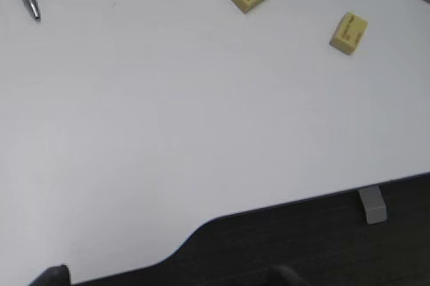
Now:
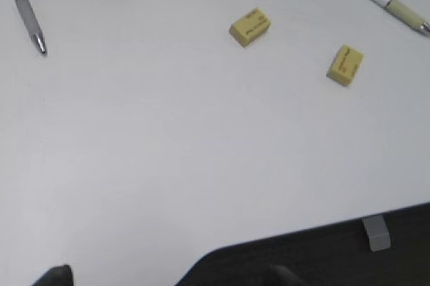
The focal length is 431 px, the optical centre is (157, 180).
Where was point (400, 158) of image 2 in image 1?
[400, 129]
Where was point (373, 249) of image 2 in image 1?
[369, 222]
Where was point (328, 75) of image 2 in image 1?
[331, 42]
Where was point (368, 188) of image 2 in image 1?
[367, 159]
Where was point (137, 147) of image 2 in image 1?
[135, 117]
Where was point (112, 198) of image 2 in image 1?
[109, 168]
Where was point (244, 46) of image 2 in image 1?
[245, 12]
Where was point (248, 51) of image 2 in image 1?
[249, 18]
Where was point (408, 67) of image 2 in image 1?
[412, 35]
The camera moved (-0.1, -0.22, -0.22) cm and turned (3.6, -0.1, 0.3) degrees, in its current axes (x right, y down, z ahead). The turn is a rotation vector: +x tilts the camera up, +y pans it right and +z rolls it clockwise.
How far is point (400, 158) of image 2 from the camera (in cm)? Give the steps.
Same point in image 1: (400, 129)
Lens distortion: small
Without the rotation = (400, 129) rotated by (-3.6, 0.1, -0.3) degrees = (399, 155)
Shift in y = 155 − 158 = -3 px, too small to triangulate
Depth ≈ 37.5 cm
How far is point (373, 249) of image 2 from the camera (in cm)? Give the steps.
Same point in image 1: (369, 222)
Lens distortion: small
Without the rotation = (369, 222) rotated by (-3.6, 0.1, -0.3) degrees = (372, 248)
Shift in x = 372 − 373 = -1 px, too small to triangulate
Depth ≈ 119.0 cm
